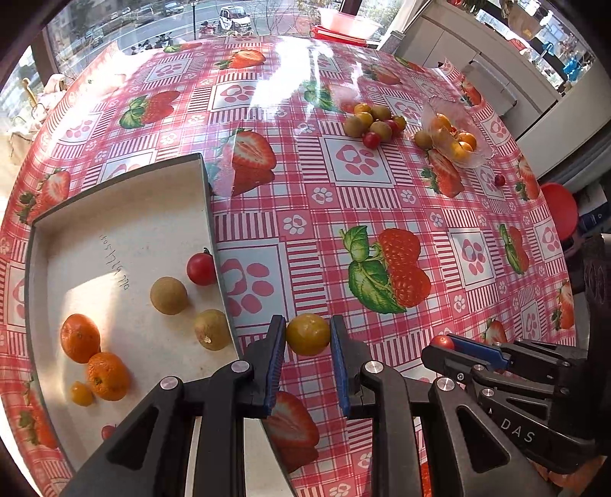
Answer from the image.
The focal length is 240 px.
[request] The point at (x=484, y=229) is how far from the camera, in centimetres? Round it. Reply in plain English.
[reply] The point at (x=484, y=229) sits 25 centimetres from the camera.
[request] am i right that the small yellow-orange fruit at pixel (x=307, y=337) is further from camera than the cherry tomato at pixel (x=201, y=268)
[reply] no
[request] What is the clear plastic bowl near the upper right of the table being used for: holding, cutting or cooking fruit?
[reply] Holding
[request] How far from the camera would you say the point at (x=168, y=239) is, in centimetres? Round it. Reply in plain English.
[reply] From the viewpoint of this photo, the point at (x=168, y=239) is 17 centimetres away.
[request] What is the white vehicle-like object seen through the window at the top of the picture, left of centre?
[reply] A white van or truck
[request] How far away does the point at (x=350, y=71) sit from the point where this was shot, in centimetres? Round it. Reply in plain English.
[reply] The range from the camera to the point at (x=350, y=71) is 30 centimetres.
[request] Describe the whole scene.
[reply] A black robotic gripper holds a small round yellowish fruit above a table covered with a red and white checked cloth printed with strawberries and paw prints. A shallow white tray on the left holds several small round fruits in orange, brown, yellow and red, while more fruit sits in a pile and in a clear bowl farther back. A window at the top looks out onto a street with vehicles.
